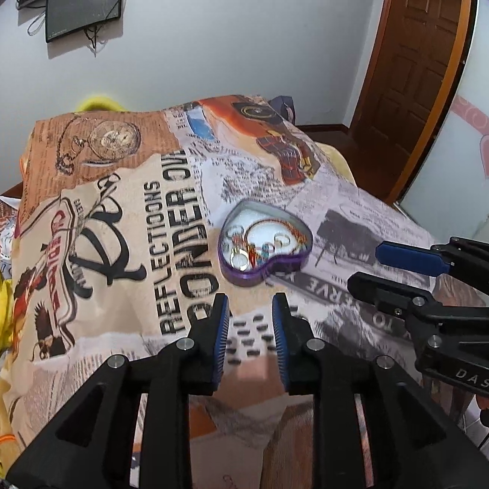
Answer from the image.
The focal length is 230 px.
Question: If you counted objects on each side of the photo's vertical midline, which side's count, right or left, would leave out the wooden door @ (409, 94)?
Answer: left

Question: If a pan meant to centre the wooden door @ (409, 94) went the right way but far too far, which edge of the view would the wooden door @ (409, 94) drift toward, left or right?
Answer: left

